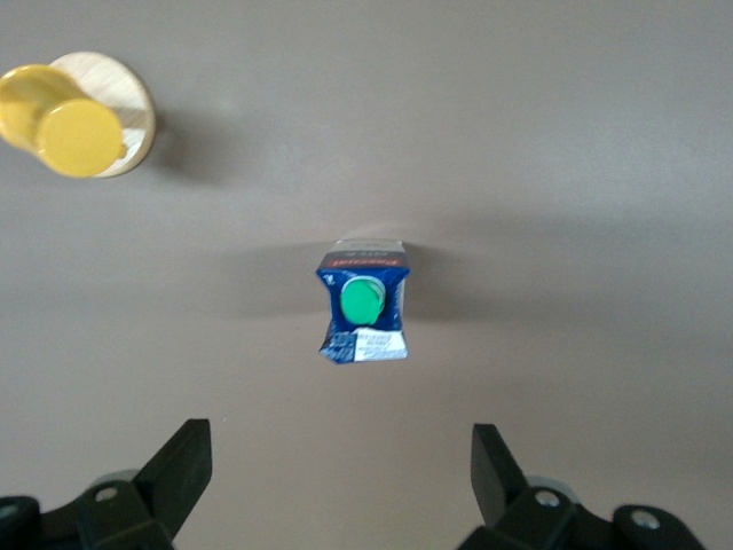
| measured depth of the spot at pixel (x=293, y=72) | 48.1 cm |
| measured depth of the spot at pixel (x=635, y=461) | 56.4 cm |
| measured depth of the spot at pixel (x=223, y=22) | 47.1 cm |
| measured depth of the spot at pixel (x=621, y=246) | 51.2 cm |
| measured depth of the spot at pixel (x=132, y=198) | 51.0 cm |
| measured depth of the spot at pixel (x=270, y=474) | 57.7 cm |
